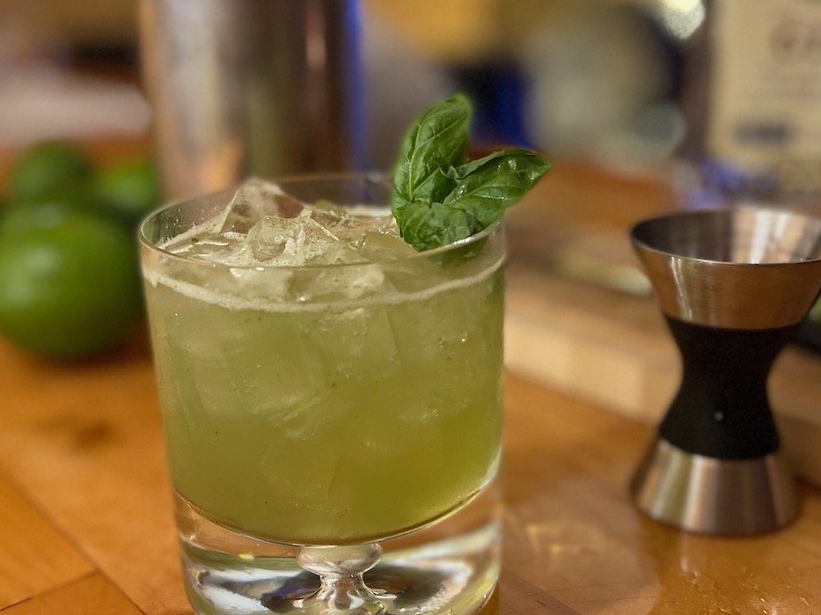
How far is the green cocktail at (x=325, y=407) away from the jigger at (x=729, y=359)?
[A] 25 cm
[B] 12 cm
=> B
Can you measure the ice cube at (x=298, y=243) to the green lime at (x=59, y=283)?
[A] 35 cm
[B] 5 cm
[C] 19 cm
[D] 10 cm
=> C
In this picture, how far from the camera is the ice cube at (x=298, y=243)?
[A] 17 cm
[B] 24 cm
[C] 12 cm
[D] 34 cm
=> D
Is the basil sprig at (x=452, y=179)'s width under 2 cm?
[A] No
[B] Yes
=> A
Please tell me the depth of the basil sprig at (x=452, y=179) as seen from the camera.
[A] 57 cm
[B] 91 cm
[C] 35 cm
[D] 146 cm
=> C
